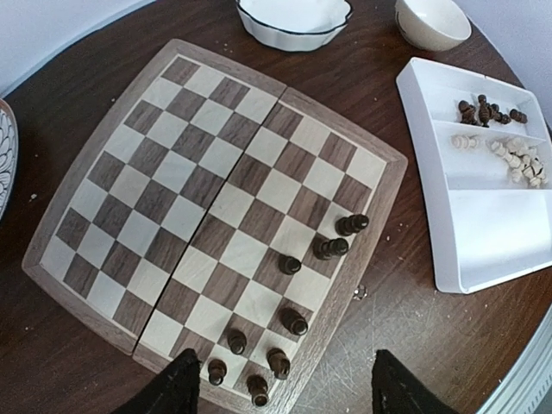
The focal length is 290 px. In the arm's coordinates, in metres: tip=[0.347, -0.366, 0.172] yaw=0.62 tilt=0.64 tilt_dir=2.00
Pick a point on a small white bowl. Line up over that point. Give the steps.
Small white bowl: pixel (429, 29)
Going straight down, the gripper lands at: (262, 314)
Gap right in the picture: about 0.193 m
Gap up in the picture: about 0.318 m
Picture right, in the arm's axes = (cos(yaw), sin(yaw)) = (cos(0.62), sin(0.62)) = (0.814, 0.581)
Picture up, in the arm's axes = (-sin(yaw), cos(yaw)) = (-0.581, 0.814)
Move = gap right * picture right + gap up * picture up = 0.193 * (0.814, 0.581) + 0.318 * (-0.581, 0.814) = (-0.028, 0.371) m
Goal = tip + move = (0.347, -0.366) + (-0.028, 0.371) = (0.319, 0.005) m
Distance to move = sqrt((-0.028)^2 + 0.371^2) = 0.372 m
Lined up before moving (within 0.02 m)? 0.372 >= 0.02, so no
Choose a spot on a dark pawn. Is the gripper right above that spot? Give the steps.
Dark pawn: pixel (217, 366)
Going straight down, the gripper lands at: (262, 314)
Gap right in the picture: about -0.036 m
Gap up in the picture: about -0.042 m
Picture right, in the arm's axes = (cos(yaw), sin(yaw)) = (cos(0.62), sin(0.62)) = (0.814, 0.581)
Picture up, in the arm's axes = (-sin(yaw), cos(yaw)) = (-0.581, 0.814)
Move = gap right * picture right + gap up * picture up = -0.036 * (0.814, 0.581) + (-0.042) * (-0.581, 0.814) = (-0.005, -0.055) m
Goal = tip + move = (0.347, -0.366) + (-0.005, -0.055) = (0.342, -0.421) m
Distance to move = sqrt((-0.005)^2 + (-0.055)^2) = 0.055 m
Lined up (within 0.02 m)? 0.055 >= 0.02, so no
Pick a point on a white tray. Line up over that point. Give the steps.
White tray: pixel (489, 222)
Going straight down, the gripper lands at: (262, 314)
Gap right in the picture: about 0.282 m
Gap up in the picture: about 0.090 m
Picture right, in the arm's axes = (cos(yaw), sin(yaw)) = (cos(0.62), sin(0.62)) = (0.814, 0.581)
Picture up, in the arm's axes = (-sin(yaw), cos(yaw)) = (-0.581, 0.814)
Move = gap right * picture right + gap up * picture up = 0.282 * (0.814, 0.581) + 0.090 * (-0.581, 0.814) = (0.177, 0.237) m
Goal = tip + move = (0.347, -0.366) + (0.177, 0.237) = (0.524, -0.129) m
Distance to move = sqrt(0.177^2 + 0.237^2) = 0.296 m
Lined up before moving (within 0.02 m)? 0.296 >= 0.02, so no
